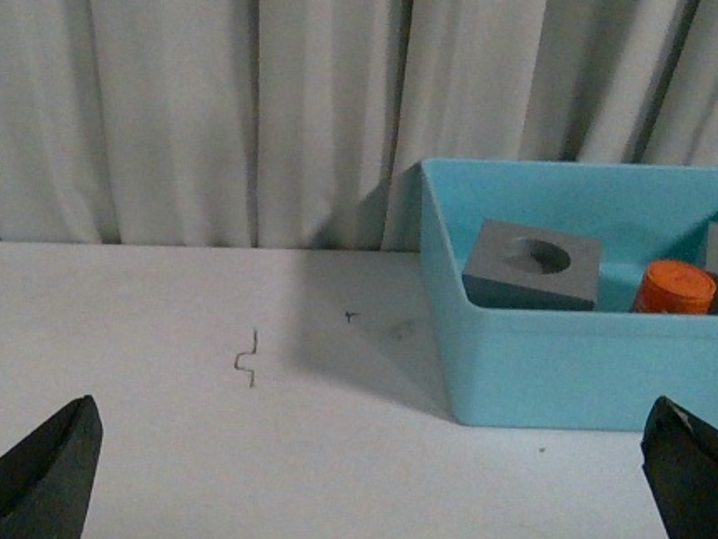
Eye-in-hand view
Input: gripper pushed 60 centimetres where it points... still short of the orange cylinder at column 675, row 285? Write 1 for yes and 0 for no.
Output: 0
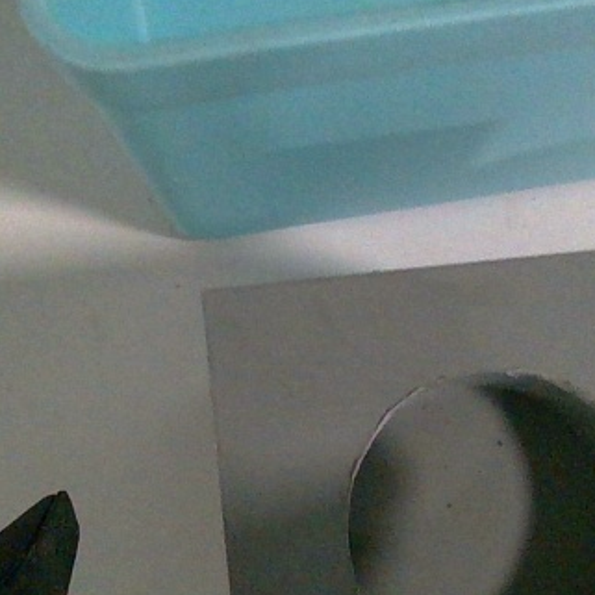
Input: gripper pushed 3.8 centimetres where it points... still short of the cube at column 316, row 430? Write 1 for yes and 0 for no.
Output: 0
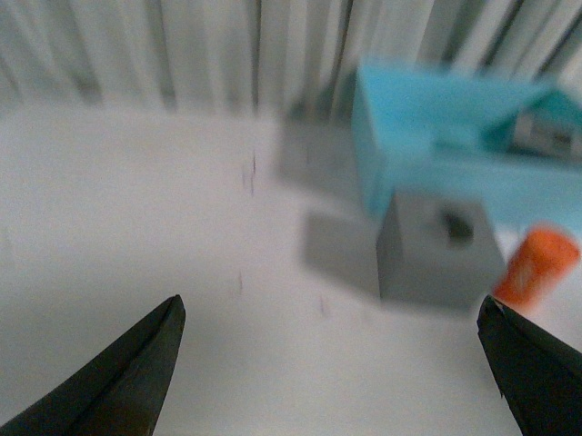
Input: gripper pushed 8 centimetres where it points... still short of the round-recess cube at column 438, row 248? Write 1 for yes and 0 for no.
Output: 1
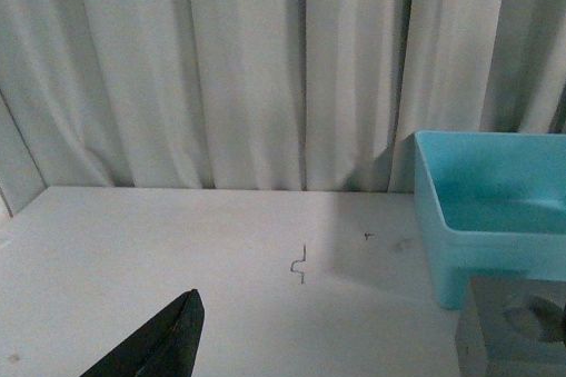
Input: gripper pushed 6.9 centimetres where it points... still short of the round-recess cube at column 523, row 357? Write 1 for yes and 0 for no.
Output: 1
